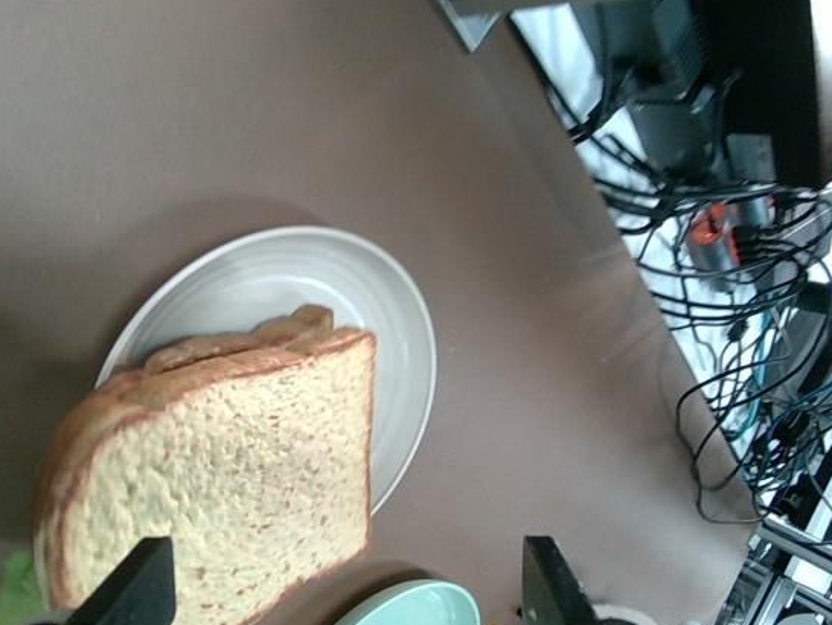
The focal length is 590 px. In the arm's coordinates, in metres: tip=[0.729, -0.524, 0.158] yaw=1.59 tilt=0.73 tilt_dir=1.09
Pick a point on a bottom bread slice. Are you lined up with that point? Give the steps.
Bottom bread slice: at (241, 464)
Going straight down, the gripper lands at: (209, 408)
Error right in the image ≈ 0.009 m
Error up in the image ≈ -0.030 m
Image right, in the arm's axes = (cos(yaw), sin(yaw)) = (cos(1.59), sin(1.59)) = (-0.019, 1.000)
Image up, in the arm's axes = (-sin(yaw), cos(yaw)) = (-1.000, -0.019)
Move = error right · image right + error up · image up = 0.009 · (-0.019, 1.000) + (-0.030) · (-1.000, -0.019) = (0.030, 0.010) m
Target = tip + move = (0.729, -0.524) + (0.030, 0.010) = (0.759, -0.514) m
Distance to move = √(0.030² + 0.010²) = 0.032 m
Lined up (within 0.02 m)? 0.032 ≥ 0.02, so no
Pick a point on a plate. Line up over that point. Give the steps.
Plate: at (258, 276)
Going straight down, the gripper lands at: (209, 408)
Error right in the image ≈ 0.056 m
Error up in the image ≈ 0.028 m
Image right, in the arm's axes = (cos(yaw), sin(yaw)) = (cos(1.59), sin(1.59)) = (-0.019, 1.000)
Image up, in the arm's axes = (-sin(yaw), cos(yaw)) = (-1.000, -0.019)
Move = error right · image right + error up · image up = 0.056 · (-0.019, 1.000) + 0.028 · (-1.000, -0.019) = (-0.029, 0.055) m
Target = tip + move = (0.729, -0.524) + (-0.029, 0.055) = (0.700, -0.469) m
Distance to move = √((-0.029)² + 0.055²) = 0.062 m
Lined up before moving (within 0.02 m)? 0.062 ≥ 0.02, so no
